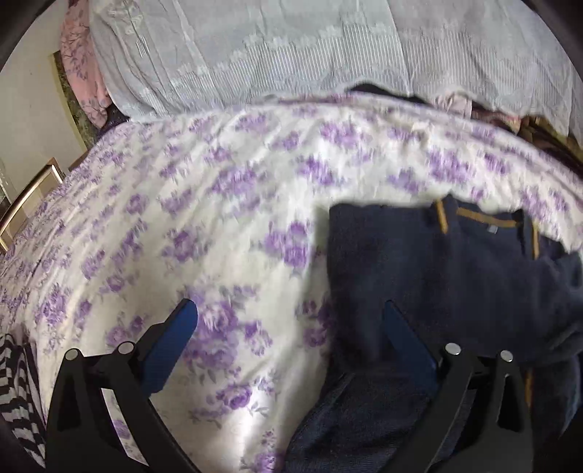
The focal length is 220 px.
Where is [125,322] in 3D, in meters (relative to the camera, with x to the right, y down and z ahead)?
(-0.139, 0.069, 0.145)

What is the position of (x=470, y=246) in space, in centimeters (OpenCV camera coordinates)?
(16.6, 0.5, 15.7)

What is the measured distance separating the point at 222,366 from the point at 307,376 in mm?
54

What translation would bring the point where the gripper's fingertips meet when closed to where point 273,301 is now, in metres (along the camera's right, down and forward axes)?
(-0.011, 0.008, 0.022)

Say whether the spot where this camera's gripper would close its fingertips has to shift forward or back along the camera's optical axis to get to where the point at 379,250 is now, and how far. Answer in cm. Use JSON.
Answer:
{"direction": "forward", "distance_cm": 2.6}

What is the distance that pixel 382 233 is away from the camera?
16.8 centimetres

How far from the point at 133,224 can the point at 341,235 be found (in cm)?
23.5

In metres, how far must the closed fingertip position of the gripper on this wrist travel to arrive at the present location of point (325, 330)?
0.04

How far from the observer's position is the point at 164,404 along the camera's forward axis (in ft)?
0.33

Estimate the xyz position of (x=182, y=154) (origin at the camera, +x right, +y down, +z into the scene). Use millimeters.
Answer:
(-180, -146, 331)

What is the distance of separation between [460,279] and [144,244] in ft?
0.96

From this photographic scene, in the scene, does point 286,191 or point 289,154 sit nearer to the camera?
point 286,191

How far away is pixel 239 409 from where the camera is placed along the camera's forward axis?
107mm

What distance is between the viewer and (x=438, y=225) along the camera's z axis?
0.582 ft

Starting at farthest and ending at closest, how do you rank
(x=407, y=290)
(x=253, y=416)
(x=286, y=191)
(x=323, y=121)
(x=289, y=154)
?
1. (x=323, y=121)
2. (x=289, y=154)
3. (x=286, y=191)
4. (x=407, y=290)
5. (x=253, y=416)

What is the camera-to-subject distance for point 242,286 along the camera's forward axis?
0.16 meters

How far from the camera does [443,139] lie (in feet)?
0.83

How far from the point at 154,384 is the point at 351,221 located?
0.17 m

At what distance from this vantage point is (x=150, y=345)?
6.8cm

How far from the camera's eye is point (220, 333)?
13.6 centimetres

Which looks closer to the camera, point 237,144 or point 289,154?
point 289,154

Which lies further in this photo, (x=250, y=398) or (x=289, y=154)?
(x=289, y=154)

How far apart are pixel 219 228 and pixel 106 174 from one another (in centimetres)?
44.2

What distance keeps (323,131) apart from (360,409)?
0.32 meters

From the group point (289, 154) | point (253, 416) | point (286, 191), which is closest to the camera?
point (253, 416)

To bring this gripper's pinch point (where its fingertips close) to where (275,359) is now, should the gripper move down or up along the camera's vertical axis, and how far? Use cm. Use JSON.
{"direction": "down", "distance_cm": 4.2}

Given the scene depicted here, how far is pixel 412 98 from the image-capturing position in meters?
0.36
